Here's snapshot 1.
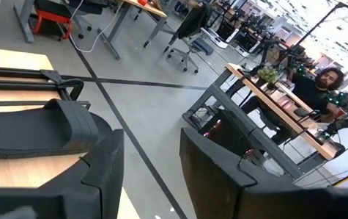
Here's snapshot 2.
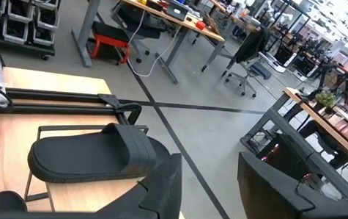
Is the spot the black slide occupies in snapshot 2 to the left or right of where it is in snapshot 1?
right
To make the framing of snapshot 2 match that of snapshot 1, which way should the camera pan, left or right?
right
